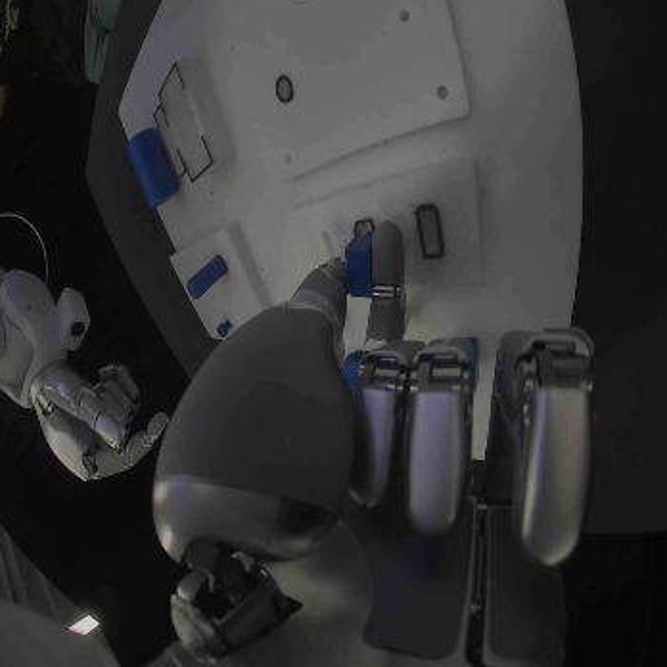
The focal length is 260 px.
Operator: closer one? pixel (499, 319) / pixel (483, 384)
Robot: pixel (499, 319)
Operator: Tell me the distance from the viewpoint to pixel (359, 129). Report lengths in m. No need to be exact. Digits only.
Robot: 0.10
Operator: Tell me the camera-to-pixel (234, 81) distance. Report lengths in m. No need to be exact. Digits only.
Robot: 0.12
